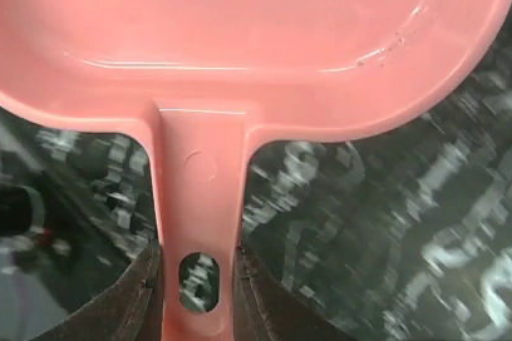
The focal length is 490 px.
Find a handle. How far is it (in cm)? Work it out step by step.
Location: (200, 153)
Opposite edges: (160, 236), (238, 240)
Size in the image = sqrt((238 - 160)^2 + (240 - 236)^2) = 78 px
Physical size: about 2.3 cm
Depth = focal length * physical size / size in the image = 490 * 2.3 / 78 = 14.4 cm
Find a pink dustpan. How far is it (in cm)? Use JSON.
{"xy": [211, 24], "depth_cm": 14.2}
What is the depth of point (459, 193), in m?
0.33
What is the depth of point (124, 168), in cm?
53.5
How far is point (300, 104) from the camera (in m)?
0.14
